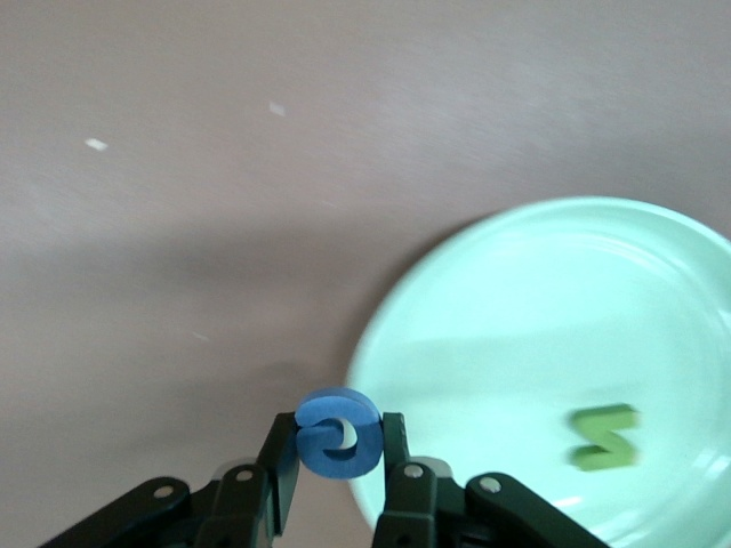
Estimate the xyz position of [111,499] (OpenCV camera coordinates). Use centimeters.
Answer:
(-13.2, 11.5, 22.5)

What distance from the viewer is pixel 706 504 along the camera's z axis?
0.212m

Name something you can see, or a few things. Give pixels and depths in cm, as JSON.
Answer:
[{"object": "green zigzag letter", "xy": [603, 437], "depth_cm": 21.1}, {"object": "round blue letter", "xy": [339, 432], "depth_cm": 14.6}, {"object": "pale green plate", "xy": [514, 331], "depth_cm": 20.7}]

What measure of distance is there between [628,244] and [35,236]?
267 millimetres

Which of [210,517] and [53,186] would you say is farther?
[53,186]

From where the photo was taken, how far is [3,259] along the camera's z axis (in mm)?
201

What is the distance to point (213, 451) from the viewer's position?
0.723ft

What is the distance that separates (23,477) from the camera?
0.729ft

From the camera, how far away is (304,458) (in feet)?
0.489

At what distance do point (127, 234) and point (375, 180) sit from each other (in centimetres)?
11.5

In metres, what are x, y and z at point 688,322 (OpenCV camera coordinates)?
(0.150, 0.022, 0.204)

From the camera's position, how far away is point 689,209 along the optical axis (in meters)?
0.201

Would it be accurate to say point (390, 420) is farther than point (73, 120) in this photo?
No

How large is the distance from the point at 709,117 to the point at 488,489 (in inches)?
7.61

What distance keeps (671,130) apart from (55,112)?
27.0cm

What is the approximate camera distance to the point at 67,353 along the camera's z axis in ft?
0.689

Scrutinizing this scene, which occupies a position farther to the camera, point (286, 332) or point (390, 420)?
point (286, 332)

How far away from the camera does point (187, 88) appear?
189 millimetres
